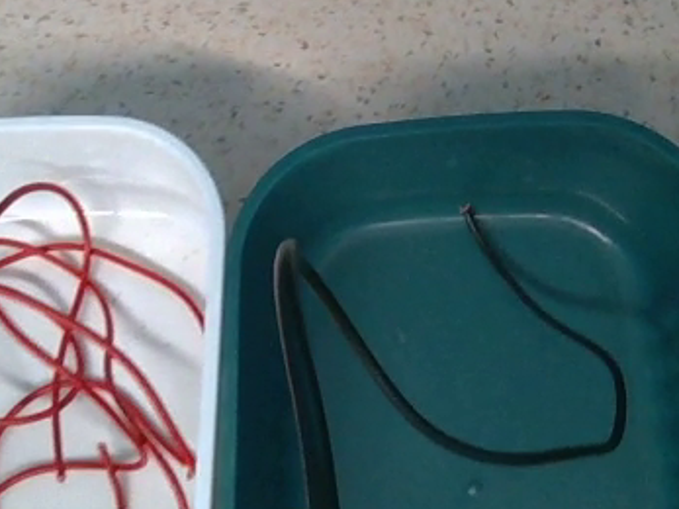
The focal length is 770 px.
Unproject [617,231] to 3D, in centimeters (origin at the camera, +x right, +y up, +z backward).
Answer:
(10.7, 0.9, -29.7)

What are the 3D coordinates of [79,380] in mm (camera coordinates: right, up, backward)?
(-108, -52, -314)

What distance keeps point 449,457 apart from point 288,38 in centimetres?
20.1

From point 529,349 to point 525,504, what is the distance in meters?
0.06

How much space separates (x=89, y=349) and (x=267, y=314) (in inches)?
3.58

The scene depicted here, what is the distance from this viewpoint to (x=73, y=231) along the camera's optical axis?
333 mm

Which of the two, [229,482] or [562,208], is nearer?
[229,482]

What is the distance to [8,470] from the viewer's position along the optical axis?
0.31 metres

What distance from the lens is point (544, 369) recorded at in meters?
0.30

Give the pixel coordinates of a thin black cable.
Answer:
[310, 443]

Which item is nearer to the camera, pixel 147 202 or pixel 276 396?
pixel 276 396

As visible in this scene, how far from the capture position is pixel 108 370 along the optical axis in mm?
315

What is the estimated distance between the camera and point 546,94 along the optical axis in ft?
1.10

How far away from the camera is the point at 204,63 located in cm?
35.9

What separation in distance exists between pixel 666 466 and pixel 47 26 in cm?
33.8

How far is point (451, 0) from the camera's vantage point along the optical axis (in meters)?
0.35

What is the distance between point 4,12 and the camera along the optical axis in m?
0.38

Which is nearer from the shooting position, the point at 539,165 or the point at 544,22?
the point at 539,165
